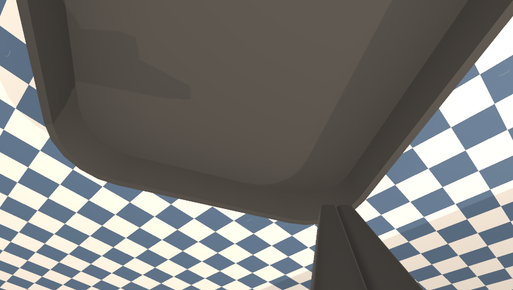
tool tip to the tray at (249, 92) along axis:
6 cm
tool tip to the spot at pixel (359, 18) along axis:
5 cm
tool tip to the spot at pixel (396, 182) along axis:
6 cm
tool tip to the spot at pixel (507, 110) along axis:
5 cm
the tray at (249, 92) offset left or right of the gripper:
4 cm left
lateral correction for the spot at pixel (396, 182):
right
